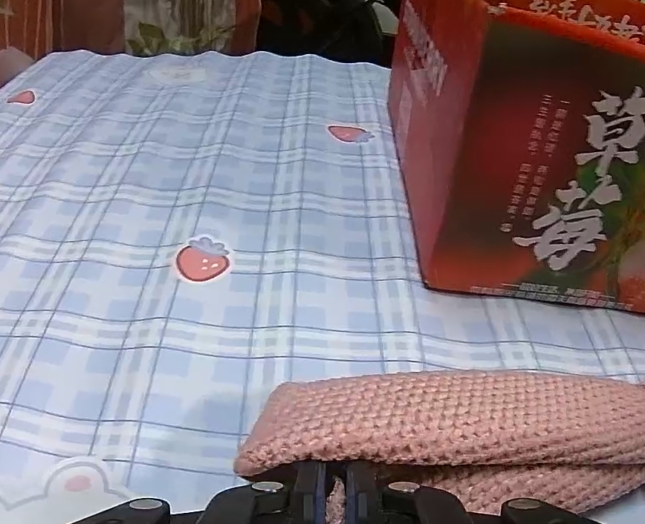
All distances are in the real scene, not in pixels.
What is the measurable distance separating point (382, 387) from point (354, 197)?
0.547 feet

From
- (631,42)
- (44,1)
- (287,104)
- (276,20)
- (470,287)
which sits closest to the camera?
(631,42)

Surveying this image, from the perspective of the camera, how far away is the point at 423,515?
9.0 centimetres

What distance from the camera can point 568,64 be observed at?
0.178 meters

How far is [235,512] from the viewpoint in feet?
0.297

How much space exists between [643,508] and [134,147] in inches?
13.06

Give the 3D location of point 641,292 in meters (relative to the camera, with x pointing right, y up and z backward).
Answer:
(0.156, -0.011, -0.241)

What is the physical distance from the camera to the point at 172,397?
18.9 centimetres

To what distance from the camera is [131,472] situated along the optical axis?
0.538 ft

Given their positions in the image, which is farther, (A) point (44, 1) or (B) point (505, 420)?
(A) point (44, 1)

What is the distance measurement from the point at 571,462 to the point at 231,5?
2.927 feet

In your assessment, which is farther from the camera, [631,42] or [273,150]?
[273,150]

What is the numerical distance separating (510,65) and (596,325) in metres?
0.133

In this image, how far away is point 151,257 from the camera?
25.0 centimetres

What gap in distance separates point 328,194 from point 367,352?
0.116 metres

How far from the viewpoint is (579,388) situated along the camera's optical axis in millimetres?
157

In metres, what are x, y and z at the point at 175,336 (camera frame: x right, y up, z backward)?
(-0.058, -0.029, -0.213)

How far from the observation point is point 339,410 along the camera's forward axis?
0.471 feet

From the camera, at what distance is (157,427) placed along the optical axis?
178mm

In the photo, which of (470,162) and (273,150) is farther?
(273,150)

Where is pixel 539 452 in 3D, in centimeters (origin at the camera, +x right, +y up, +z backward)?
(6.1, -5.2, -14.0)

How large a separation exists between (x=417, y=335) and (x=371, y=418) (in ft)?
0.286

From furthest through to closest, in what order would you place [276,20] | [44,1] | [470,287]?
[276,20] > [44,1] > [470,287]
